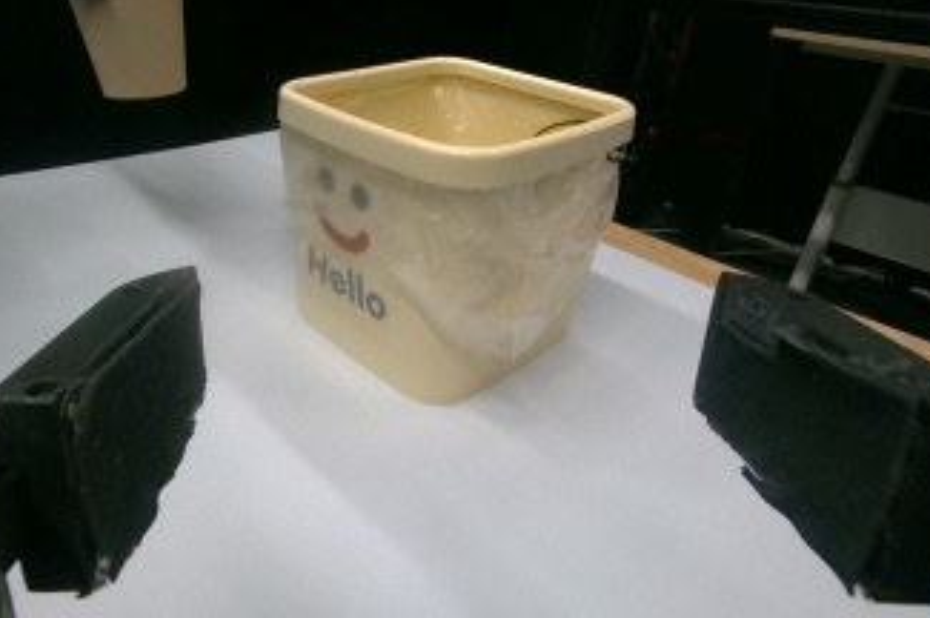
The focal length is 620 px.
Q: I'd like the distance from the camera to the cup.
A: Roughly 0.371 metres
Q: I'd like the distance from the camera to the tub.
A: Roughly 0.284 metres
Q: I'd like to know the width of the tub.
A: Roughly 0.179 metres
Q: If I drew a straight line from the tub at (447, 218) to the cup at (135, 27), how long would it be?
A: Roughly 0.234 metres
